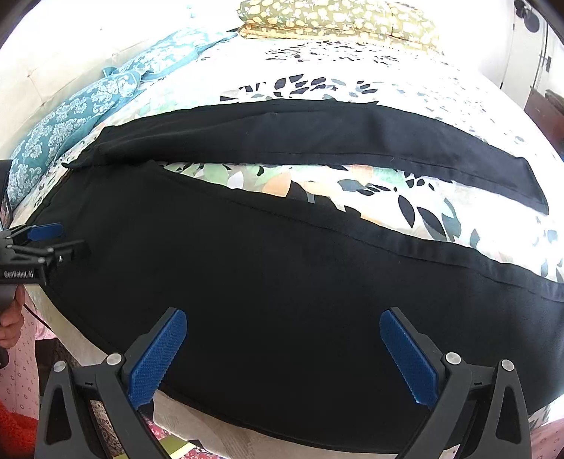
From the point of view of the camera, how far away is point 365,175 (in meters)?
0.222

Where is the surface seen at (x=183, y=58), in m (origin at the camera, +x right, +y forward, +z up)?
(-0.439, 0.749, 0.776)

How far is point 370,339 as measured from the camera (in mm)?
124

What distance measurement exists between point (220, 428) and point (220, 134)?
311 mm

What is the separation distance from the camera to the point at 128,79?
1.847 feet

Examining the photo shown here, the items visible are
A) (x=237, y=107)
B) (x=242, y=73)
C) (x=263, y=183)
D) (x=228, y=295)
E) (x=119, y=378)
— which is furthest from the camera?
(x=242, y=73)

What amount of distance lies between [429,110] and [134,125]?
60.7 centimetres

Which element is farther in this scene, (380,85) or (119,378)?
(380,85)

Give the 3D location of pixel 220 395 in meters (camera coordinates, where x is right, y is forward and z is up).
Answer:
(-0.039, 0.112, -0.103)

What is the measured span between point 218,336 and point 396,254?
141 millimetres

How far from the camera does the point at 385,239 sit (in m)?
0.168

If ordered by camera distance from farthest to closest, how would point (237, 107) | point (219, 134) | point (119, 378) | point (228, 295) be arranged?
1. point (237, 107)
2. point (219, 134)
3. point (228, 295)
4. point (119, 378)

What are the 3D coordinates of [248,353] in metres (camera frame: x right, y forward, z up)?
(-0.021, 0.128, -0.077)

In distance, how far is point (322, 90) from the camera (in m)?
0.376

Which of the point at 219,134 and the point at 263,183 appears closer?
the point at 263,183

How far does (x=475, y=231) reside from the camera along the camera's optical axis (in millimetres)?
166

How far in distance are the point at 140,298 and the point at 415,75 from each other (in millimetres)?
730

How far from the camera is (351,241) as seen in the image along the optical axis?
16.9 centimetres

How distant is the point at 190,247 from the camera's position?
18.0cm

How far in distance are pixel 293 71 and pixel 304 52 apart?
0.815 feet

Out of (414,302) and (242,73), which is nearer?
(414,302)

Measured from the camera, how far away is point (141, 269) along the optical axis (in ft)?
0.564

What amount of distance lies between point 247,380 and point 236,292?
61 mm
